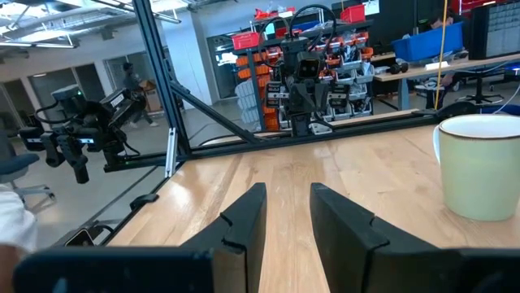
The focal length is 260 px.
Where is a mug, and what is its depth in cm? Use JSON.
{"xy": [475, 138], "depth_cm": 29.8}
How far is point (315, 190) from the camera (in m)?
0.100
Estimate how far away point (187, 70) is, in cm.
493.6
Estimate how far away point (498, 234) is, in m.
0.307
